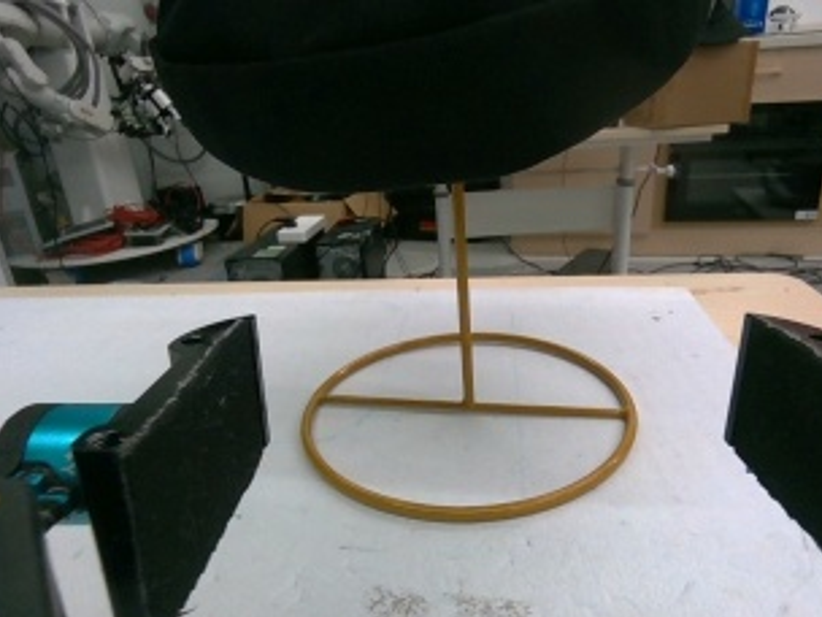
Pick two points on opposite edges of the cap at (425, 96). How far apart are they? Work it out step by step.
Real size: about 13.7 cm
Edges: (171, 96), (650, 96)
Size in pixels = 650 - 171 = 479 px
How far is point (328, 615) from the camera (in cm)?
18.0
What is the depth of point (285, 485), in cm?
23.9
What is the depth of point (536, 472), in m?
0.237
